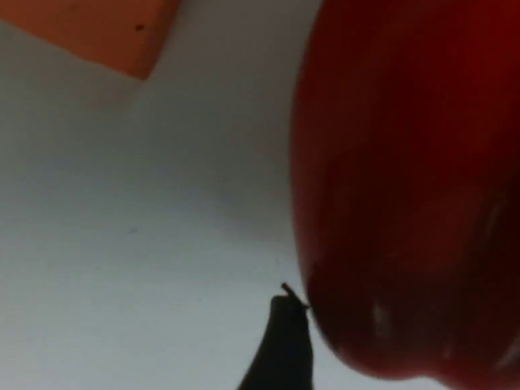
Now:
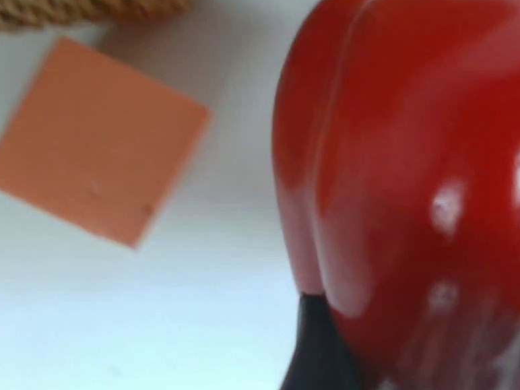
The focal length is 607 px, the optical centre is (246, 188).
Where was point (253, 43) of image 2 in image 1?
out of view
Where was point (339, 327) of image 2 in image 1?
on the gripper
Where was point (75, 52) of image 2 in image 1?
out of view
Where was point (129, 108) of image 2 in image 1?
out of view
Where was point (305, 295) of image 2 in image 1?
on the gripper
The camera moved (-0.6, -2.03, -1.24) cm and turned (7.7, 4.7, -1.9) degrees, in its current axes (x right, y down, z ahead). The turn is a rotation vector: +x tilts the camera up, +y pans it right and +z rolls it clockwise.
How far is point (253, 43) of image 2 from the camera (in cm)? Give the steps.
Same point in image 1: out of view, so can't triangulate
Depth by eye ≈ 16.2 cm
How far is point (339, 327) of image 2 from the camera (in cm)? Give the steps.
Same point in image 1: it moves with the camera, so can't triangulate
Depth by eye ≈ 9.6 cm
